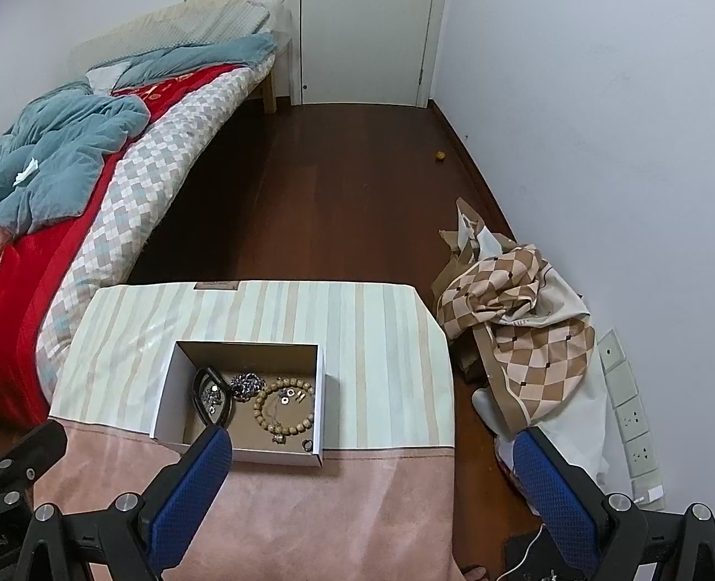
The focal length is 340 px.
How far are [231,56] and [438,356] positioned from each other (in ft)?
5.575

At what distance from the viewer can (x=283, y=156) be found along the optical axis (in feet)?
5.262

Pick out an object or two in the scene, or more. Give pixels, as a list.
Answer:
- black bangle (212, 393)
- bead bracelet (286, 410)

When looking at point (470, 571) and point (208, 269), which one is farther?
point (208, 269)

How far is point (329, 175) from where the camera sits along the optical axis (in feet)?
4.897

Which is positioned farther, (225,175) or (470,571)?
(225,175)

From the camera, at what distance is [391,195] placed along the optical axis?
1.409 metres

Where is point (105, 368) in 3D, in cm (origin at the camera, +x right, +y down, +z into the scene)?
(-37.5, 10.1, 39.3)

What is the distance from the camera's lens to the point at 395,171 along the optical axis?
1542mm

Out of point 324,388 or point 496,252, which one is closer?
point 324,388

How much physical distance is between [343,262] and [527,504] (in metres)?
0.930

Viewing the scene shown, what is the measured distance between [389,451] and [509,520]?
1.891 ft

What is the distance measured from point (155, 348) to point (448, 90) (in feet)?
6.668

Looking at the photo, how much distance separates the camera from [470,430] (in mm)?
789

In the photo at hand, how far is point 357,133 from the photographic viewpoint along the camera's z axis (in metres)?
1.802

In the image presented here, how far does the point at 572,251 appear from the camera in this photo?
0.810 m

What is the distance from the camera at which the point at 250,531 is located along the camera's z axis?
0.285 meters

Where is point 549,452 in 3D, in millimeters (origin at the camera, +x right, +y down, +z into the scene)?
(57, 47, 80)
